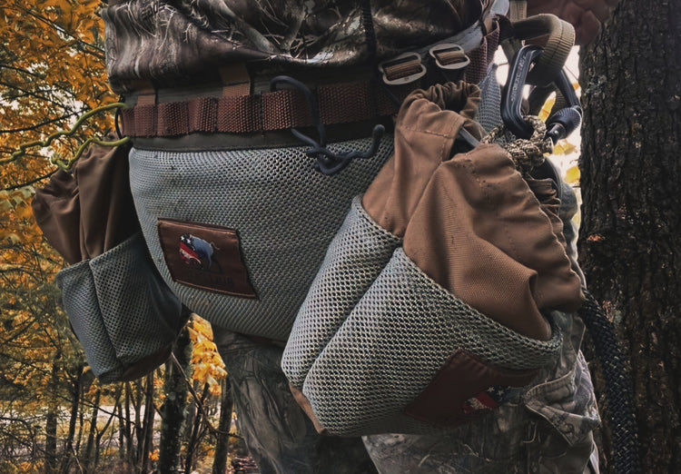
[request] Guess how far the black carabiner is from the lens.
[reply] 87.6 cm.
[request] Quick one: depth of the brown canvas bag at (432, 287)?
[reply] 77.4 cm.
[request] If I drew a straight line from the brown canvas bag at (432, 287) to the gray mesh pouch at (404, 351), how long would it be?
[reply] 6.0 cm.
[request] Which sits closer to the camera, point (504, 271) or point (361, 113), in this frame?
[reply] Point (504, 271).
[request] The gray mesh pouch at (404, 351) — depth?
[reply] 78.9 cm.
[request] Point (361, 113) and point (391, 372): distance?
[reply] 25.8 cm.
